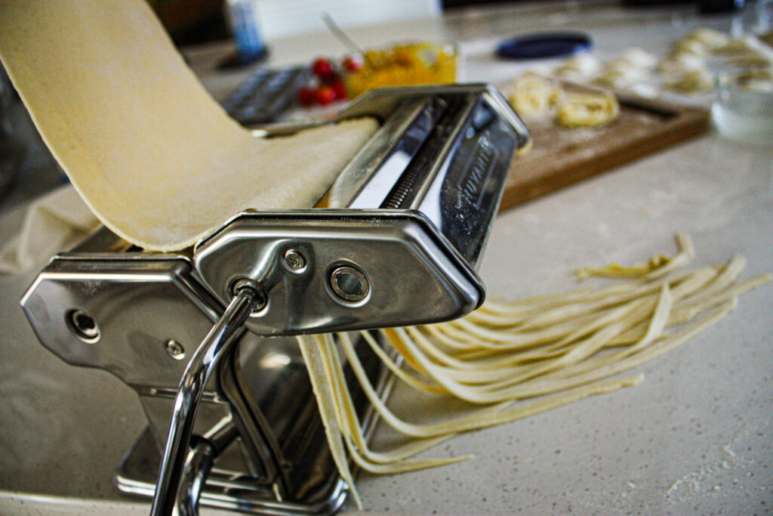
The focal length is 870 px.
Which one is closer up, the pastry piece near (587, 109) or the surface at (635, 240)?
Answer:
The surface at (635, 240)
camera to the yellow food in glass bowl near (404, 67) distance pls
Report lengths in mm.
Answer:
813 mm
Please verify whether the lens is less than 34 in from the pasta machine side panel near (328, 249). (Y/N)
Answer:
Y
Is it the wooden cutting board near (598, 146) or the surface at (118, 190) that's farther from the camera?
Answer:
The wooden cutting board near (598, 146)
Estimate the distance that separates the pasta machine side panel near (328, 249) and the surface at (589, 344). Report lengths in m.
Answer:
0.202 m
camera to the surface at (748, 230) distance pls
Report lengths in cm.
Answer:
59.7 cm
